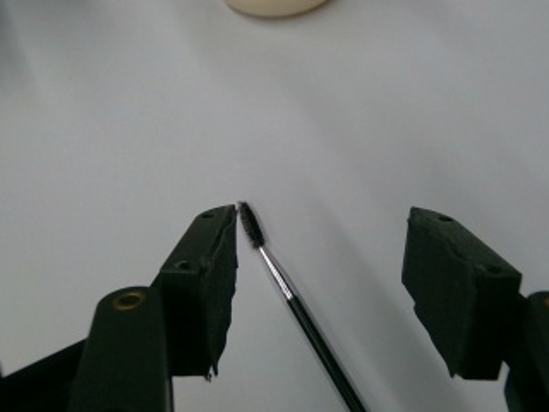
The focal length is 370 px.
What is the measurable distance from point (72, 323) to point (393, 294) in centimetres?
16.0

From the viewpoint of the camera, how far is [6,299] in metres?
0.202

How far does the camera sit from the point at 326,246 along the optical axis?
18.5 cm

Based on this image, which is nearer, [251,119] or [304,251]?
[304,251]

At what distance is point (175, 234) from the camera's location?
20.1cm

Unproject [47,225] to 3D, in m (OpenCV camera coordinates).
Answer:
(-0.130, 0.011, 0.216)

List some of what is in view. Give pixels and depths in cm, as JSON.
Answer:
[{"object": "thin black brush", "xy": [294, 297], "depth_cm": 17.8}]

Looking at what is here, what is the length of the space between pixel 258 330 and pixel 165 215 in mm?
81

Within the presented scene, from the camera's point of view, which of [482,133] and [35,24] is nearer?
[482,133]

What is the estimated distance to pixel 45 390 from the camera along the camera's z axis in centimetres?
6.4

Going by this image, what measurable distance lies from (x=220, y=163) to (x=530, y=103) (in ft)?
0.574

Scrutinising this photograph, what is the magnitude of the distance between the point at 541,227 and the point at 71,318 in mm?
236

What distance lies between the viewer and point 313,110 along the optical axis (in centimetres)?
21.9

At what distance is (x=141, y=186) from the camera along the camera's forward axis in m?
0.216

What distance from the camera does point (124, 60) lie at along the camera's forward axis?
0.852 ft

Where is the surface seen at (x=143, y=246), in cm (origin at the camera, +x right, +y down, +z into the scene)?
(-7.0, 2.2, 20.1)

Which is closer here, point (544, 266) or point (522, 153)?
point (544, 266)

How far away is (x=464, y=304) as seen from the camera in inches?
2.83
